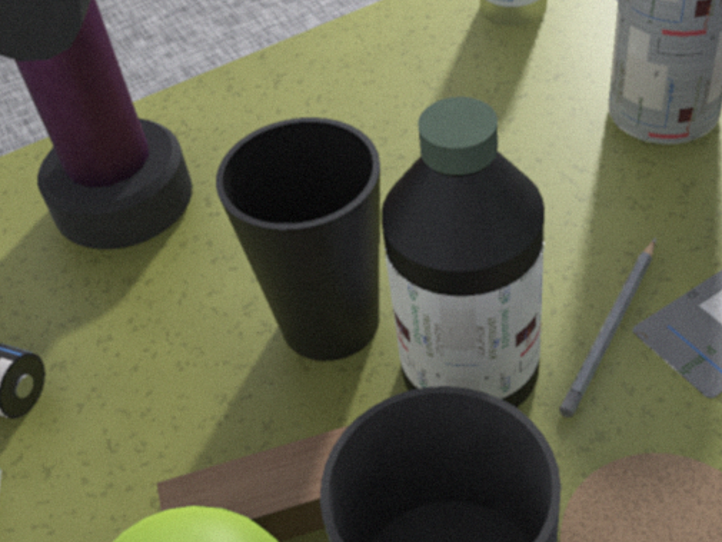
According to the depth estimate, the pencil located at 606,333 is 48.3 cm from the camera.
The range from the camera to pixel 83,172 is 54.8 cm.
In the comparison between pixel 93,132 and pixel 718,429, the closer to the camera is pixel 718,429.
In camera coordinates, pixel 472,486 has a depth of 42.1 cm.
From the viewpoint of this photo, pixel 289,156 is 47.5 cm away.
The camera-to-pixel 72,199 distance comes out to 55.1 cm.
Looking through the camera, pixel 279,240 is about 42.4 cm away.
